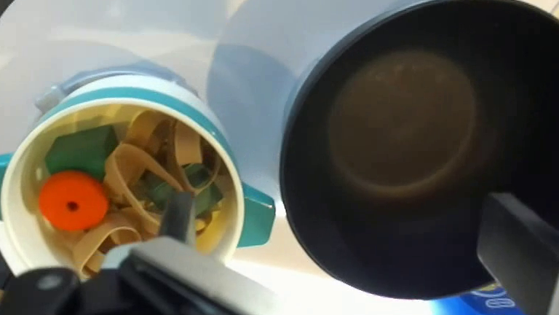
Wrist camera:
### Looking at this photo, what's the depth of the black pan at [445, 144]? [cm] Number only.
34.1

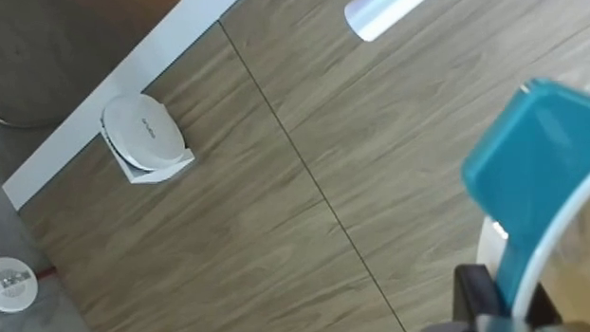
### Looking at this photo, what's the depth of point [9, 127]? [cm] Number only.
285.7

